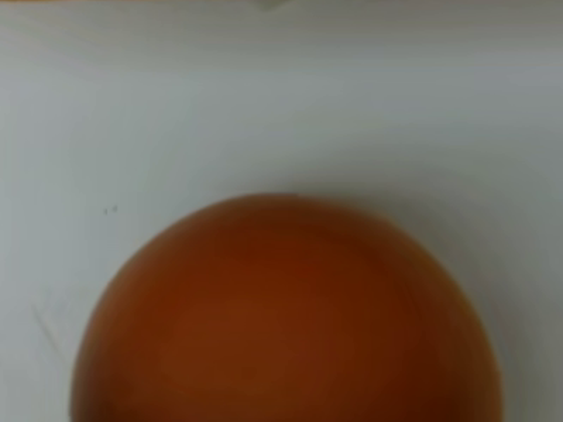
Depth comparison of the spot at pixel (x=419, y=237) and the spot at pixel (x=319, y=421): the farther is the spot at pixel (x=419, y=237).
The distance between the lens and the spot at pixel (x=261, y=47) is 19 cm.
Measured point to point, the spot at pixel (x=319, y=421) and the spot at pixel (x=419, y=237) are 7 cm apart.
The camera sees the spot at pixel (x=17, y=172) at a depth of 19 cm.
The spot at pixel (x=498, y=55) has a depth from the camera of 18 cm.
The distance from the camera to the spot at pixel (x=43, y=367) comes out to 18 cm.
